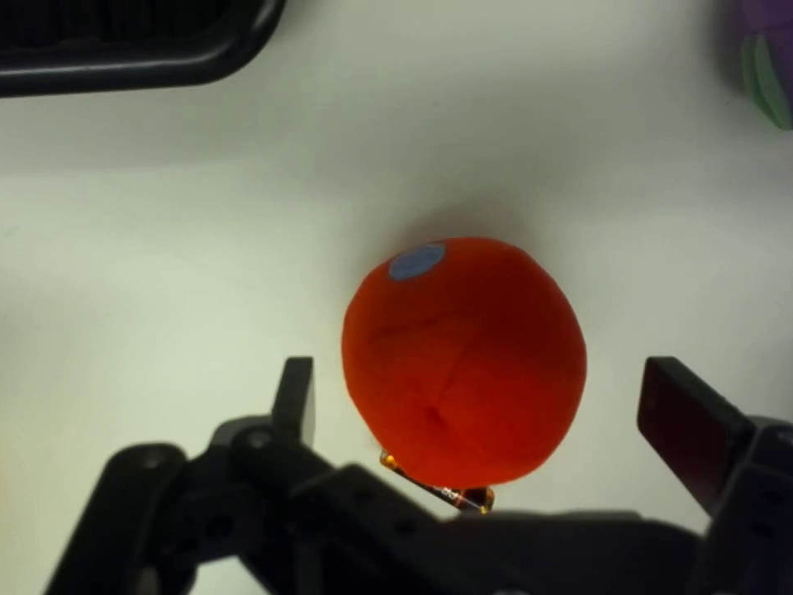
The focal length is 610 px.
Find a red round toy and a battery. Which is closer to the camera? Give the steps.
Red round toy: at (462, 364), depth ≈ 16.7 cm
Battery: at (477, 500), depth ≈ 25.2 cm
Depths: 16.7 < 25.2
Answer: red round toy
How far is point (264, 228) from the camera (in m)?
0.24
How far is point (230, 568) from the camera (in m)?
0.29
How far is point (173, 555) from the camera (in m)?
0.11
